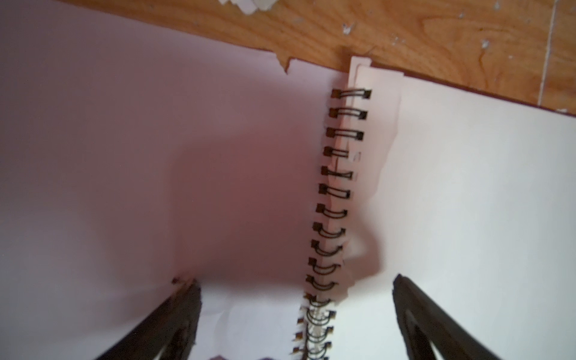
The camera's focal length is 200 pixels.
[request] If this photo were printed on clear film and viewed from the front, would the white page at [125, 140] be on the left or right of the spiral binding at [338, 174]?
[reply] left
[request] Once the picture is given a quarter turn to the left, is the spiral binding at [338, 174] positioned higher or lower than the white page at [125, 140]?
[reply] higher
